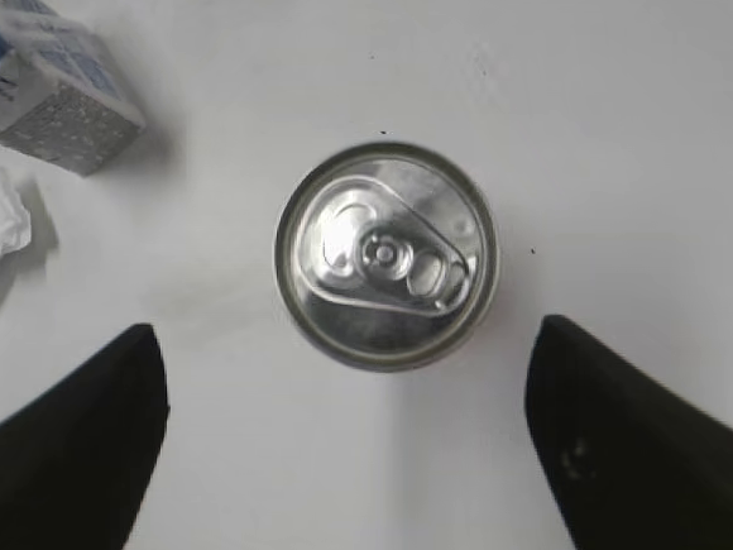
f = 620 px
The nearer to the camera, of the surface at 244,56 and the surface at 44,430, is the surface at 44,430.
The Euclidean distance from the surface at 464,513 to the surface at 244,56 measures 23.4 cm.
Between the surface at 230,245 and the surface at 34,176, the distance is 10.4 cm.
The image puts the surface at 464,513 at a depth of 28.1 cm.
